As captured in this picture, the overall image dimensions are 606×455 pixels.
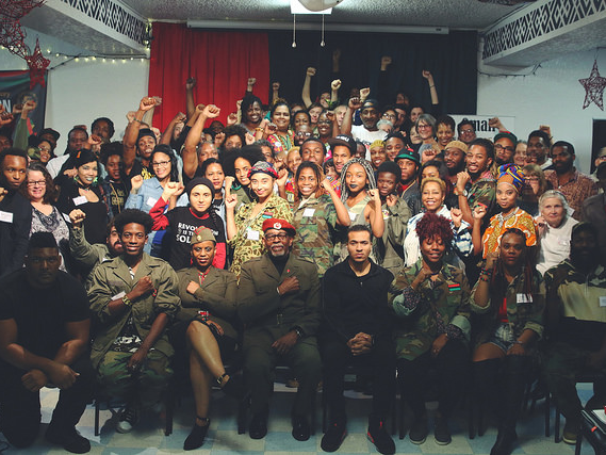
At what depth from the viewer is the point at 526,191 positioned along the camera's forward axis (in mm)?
4086

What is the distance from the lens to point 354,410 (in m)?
3.54

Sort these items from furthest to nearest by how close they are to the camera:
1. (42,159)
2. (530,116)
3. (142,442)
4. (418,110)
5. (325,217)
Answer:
(530,116)
(418,110)
(42,159)
(325,217)
(142,442)

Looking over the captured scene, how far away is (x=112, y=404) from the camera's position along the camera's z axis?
3.55 meters

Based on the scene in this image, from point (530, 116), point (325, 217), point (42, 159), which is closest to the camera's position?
point (325, 217)

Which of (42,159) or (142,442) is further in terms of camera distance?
(42,159)

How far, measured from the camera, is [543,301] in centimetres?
322

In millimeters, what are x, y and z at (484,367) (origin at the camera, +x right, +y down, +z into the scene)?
(1049, 808, 3196)

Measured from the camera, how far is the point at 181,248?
12.3ft

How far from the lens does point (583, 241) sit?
11.0ft

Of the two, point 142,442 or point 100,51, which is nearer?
point 142,442

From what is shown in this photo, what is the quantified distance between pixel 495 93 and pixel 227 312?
6155 millimetres

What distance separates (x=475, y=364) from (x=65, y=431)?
2338 millimetres

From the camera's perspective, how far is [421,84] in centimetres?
778

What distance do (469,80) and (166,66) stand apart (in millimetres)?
4246

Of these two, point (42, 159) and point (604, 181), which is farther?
point (42, 159)

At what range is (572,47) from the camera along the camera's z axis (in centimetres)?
658

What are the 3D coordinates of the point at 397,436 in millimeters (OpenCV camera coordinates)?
(554, 1220, 3233)

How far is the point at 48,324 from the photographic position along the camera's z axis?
303 cm

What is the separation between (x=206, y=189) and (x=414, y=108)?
3678 millimetres

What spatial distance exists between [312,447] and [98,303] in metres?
1.48

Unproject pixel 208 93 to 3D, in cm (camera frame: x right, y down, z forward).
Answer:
(-132, -187, 774)

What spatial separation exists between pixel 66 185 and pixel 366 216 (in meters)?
2.30
